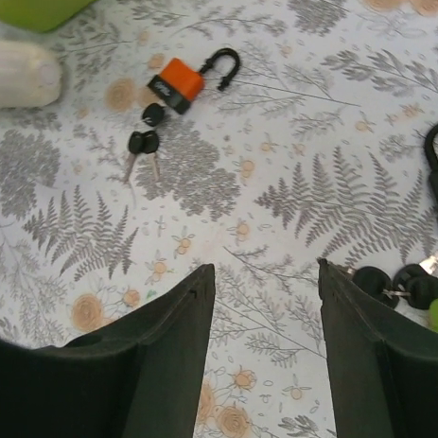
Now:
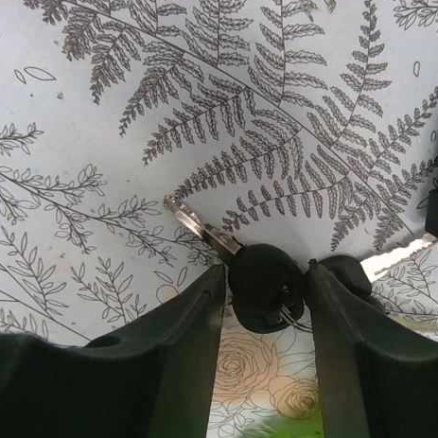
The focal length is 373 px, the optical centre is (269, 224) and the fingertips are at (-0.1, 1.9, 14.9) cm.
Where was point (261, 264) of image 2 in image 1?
[367, 275]
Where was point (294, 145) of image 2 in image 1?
[365, 220]
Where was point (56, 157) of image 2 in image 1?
[274, 254]
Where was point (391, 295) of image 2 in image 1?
out of view
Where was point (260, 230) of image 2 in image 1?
[363, 262]
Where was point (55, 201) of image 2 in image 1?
[276, 273]
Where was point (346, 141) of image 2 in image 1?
[388, 211]
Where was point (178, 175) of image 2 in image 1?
[321, 248]
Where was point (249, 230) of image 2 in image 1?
[358, 264]
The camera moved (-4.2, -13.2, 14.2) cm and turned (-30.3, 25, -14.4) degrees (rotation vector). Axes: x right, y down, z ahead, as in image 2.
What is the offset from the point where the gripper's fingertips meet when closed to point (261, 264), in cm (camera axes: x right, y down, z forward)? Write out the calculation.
In image 1: (367, 275)
Lens distortion: small
Without the rotation = (367, 275) rotated by (30.3, -25, 14.4) degrees = (210, 72)
Shift in y = 72 - 264 = -192 px
Pixels from centre = 72 - 224 = -152 px
Depth = (focal length * move down - pixels from centre * move ahead) / shift = (373 * (-13.2) - (-152) * 14.2) / (-192) = (-4923.6 - (-2158.4)) / (-192) = -2765.2 / (-192) = 14.4 cm
Right of the camera = (x - centre x) * depth / focal length = (261 - 269) * 14.4 / 373 = -0.3 cm
Down from the camera = (y - centre y) * depth / focal length = (264 - 224) * 14.4 / 373 = 1.5 cm
From the fingertips = (right, down, depth) - fingertips = (-0.3, 1.5, 14.4) - (-0.1, 1.9, 14.9) = (-0.2, -0.4, -0.5) cm
Is that point where the fingertips would close? yes
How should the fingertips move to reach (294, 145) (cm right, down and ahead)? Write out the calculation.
In image 1: (365, 220)
Lens distortion: small
Without the rotation = (365, 220) rotated by (30.3, -25, 14.4) degrees = (225, 9)
Shift in y = 9 - 145 = -136 px
Pixels from centre = 9 - 224 = -215 px
Depth = (focal length * move down - pixels from centre * move ahead) / shift = (373 * (-13.2) - (-215) * 14.2) / (-136) = (-4923.6 - (-3053)) / (-136) = -1870.6 / (-136) = 13.8 cm
Right of the camera = (x - centre x) * depth / focal length = (294 - 269) * 13.8 / 373 = 0.9 cm
Down from the camera = (y - centre y) * depth / focal length = (145 - 224) * 13.8 / 373 = -2.9 cm
From the fingertips = (right, down, depth) - fingertips = (0.9, -2.9, 13.8) - (-0.1, 1.9, 14.9) = (1.0, -4.8, -1.1) cm
Is that point where the fingertips would close? no
